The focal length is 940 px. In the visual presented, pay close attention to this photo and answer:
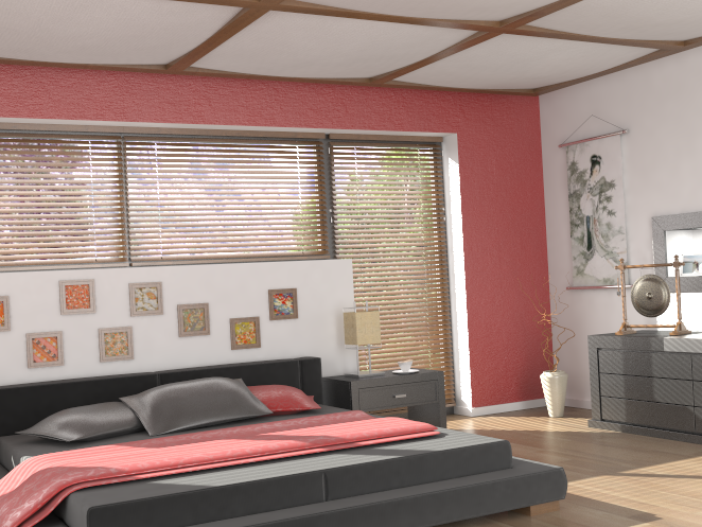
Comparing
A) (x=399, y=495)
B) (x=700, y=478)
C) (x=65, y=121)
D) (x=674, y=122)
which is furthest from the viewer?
(x=674, y=122)

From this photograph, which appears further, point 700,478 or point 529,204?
point 529,204

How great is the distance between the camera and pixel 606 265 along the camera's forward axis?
22.2 ft

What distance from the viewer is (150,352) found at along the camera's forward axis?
5698 mm

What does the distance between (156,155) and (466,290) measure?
8.03ft

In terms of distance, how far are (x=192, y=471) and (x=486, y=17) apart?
276 cm

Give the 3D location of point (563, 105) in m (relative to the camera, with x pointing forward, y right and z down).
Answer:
(7.13, 1.61, -1.19)

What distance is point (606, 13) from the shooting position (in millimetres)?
4850

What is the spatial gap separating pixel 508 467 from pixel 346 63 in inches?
102

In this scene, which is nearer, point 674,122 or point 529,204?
point 674,122

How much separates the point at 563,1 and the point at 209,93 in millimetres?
2418

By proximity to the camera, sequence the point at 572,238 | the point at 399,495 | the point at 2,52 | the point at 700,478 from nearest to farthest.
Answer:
the point at 399,495 → the point at 700,478 → the point at 2,52 → the point at 572,238

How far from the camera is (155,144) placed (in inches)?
238

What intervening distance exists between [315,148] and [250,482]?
348 centimetres

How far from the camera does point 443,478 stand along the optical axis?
394 centimetres

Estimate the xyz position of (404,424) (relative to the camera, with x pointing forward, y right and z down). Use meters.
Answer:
(4.39, 0.25, 0.75)

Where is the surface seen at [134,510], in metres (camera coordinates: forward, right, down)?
(3.31, -0.77, 0.87)

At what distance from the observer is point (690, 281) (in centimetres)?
611

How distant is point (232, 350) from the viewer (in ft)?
19.5

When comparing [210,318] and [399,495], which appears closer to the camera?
[399,495]

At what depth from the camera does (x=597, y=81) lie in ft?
22.4

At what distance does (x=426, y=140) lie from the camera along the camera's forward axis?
7.04 m

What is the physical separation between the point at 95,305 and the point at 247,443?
1892mm
